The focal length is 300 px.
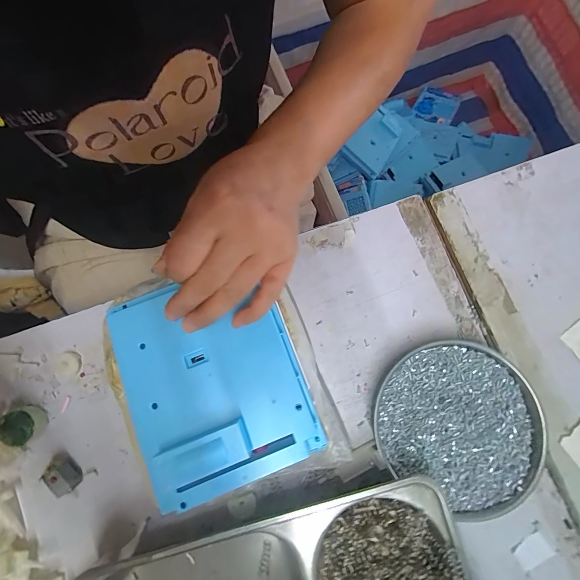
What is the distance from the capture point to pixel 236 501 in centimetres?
25.8

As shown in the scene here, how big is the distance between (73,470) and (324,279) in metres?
0.281

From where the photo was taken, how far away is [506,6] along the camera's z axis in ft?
2.984

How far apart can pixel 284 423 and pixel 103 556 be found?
202 mm

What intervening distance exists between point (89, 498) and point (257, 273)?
25.4cm

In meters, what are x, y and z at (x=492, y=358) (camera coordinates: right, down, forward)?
(0.177, 0.060, 0.264)

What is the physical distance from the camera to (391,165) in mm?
880

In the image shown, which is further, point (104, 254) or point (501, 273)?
point (104, 254)

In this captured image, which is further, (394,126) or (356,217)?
(394,126)

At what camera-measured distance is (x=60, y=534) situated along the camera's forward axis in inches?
10.35

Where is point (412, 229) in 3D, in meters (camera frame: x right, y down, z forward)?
(0.124, -0.060, 0.307)

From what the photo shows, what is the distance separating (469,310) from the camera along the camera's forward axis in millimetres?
291

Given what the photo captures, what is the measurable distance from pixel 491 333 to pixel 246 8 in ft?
1.019

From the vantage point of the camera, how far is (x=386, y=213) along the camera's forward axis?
1.013ft

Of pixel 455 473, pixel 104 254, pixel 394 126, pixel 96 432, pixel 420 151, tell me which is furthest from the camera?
pixel 420 151

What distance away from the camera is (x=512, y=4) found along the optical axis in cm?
89.9

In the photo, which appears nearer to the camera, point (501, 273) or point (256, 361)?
point (256, 361)

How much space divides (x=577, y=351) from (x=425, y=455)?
172 mm

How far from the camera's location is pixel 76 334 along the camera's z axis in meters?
0.290

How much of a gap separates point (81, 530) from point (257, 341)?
232 millimetres

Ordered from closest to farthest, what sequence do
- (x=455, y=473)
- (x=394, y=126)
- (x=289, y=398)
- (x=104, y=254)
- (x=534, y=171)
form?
(x=289, y=398) < (x=455, y=473) < (x=534, y=171) < (x=104, y=254) < (x=394, y=126)

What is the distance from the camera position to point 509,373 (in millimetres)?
261

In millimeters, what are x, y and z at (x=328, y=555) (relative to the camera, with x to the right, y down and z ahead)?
(29, 198, 224)
